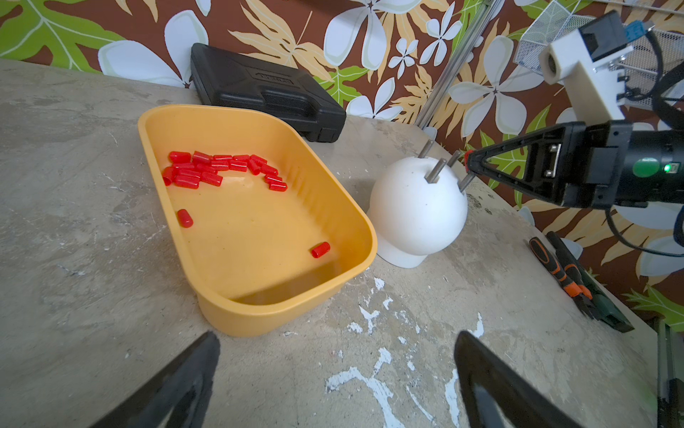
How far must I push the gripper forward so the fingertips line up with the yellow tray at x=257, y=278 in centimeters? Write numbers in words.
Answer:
eleven centimetres
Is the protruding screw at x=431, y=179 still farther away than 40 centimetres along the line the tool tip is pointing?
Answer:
no
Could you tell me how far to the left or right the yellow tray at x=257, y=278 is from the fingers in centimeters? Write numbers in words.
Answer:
left eight centimetres
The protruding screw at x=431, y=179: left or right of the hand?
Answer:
right
